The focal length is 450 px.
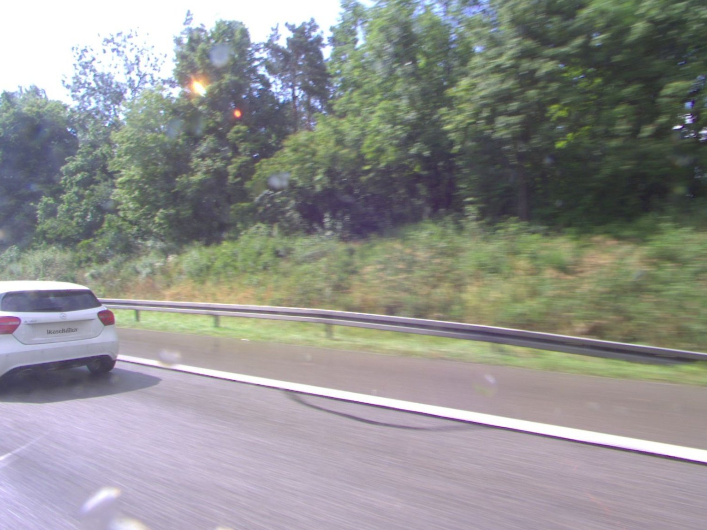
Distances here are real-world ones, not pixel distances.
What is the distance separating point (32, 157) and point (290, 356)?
130ft

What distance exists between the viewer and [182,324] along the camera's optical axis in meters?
13.8

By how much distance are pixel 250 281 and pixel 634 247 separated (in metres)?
13.1

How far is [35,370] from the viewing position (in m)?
5.80

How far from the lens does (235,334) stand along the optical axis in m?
11.7

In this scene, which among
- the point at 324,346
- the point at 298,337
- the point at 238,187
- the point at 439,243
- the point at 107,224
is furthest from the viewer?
the point at 107,224

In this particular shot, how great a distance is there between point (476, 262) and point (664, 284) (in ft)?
15.1

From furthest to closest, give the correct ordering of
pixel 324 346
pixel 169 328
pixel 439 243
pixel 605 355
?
pixel 439 243, pixel 169 328, pixel 324 346, pixel 605 355

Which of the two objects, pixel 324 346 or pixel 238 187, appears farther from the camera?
pixel 238 187

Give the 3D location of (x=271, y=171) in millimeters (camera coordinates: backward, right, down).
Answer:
(-17732, -3107, -3435)

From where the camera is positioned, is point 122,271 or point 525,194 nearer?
point 525,194

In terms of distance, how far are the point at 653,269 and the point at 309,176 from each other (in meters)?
12.2

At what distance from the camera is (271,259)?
18579mm

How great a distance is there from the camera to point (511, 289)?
11.4 m

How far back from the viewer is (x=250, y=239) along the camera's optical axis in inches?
830

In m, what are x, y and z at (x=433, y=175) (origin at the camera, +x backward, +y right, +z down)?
(-20.70, 3.70, -3.94)

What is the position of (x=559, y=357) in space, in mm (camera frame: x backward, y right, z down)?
(-7553, 3558, 1535)

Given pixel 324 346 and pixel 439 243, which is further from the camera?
pixel 439 243

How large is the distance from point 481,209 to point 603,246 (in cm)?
556

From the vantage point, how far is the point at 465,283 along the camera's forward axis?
12.4m

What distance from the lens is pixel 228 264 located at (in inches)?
791

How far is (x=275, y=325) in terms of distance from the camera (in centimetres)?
1410

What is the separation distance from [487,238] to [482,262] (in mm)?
2960
